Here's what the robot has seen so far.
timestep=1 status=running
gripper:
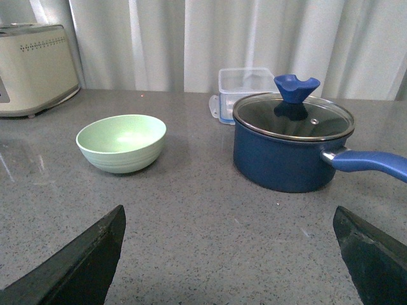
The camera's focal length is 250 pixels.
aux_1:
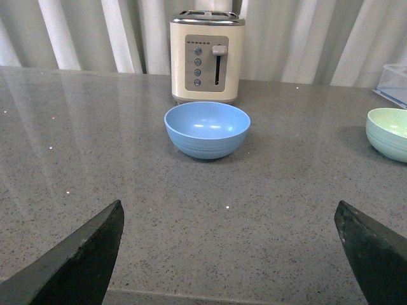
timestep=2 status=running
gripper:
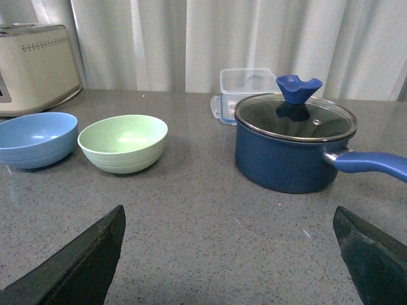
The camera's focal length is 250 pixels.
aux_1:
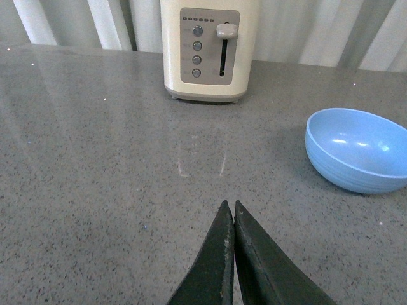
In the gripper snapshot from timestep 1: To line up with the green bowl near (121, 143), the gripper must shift left.
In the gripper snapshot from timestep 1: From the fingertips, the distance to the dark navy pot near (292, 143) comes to twenty-two centimetres.
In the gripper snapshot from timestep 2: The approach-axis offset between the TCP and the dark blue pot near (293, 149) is nineteen centimetres.
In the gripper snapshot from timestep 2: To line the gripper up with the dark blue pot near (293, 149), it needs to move ten centimetres to the right.
